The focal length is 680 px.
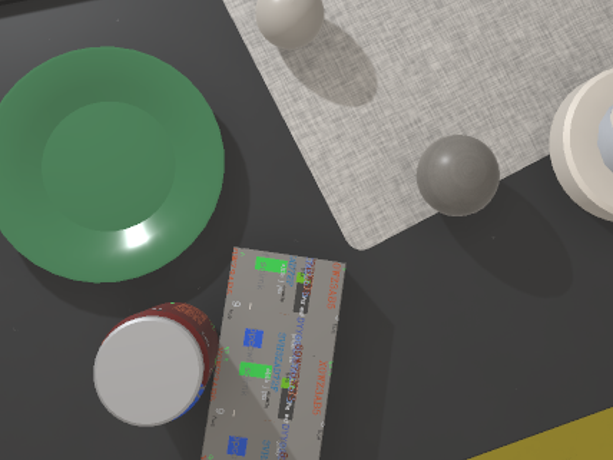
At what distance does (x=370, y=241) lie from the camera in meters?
0.57

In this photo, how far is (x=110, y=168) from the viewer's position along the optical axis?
1.834ft

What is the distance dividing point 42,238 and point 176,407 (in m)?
0.20

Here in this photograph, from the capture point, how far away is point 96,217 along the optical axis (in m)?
0.56

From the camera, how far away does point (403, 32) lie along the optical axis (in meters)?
0.59

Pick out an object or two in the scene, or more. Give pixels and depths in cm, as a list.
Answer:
- jar (156, 364): 42.6 cm
- ball (457, 175): 51.6 cm
- box (272, 376): 52.5 cm

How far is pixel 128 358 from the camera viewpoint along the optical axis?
425mm

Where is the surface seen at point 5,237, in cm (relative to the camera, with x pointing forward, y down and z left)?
(55.4, 0.5, 24.5)

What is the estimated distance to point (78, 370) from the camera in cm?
55.3

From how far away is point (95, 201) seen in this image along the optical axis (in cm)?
55.7

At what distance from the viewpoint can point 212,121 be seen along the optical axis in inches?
21.64

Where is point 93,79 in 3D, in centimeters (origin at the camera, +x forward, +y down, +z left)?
(55.5, -12.4, 17.5)
